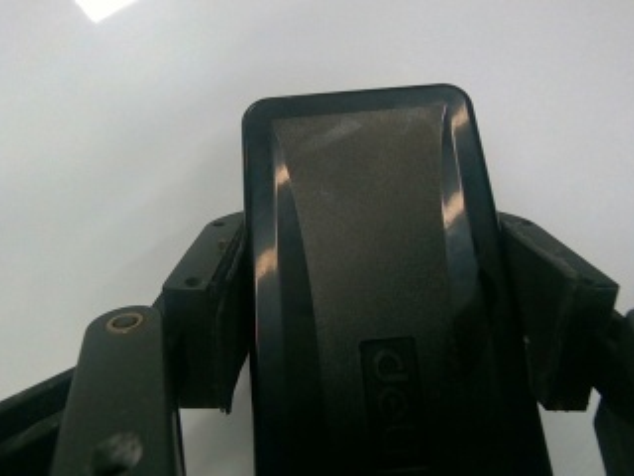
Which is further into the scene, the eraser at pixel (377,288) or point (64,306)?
Probably point (64,306).
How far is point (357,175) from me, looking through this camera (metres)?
Roughly 0.09 metres from the viewpoint.
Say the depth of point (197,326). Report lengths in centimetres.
Somewhere near 7 centimetres.
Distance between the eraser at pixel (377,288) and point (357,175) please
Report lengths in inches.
They're about 1 inch apart.
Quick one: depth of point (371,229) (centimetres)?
About 8 centimetres.
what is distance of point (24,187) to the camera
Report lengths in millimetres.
Roughly 133 millimetres from the viewpoint.
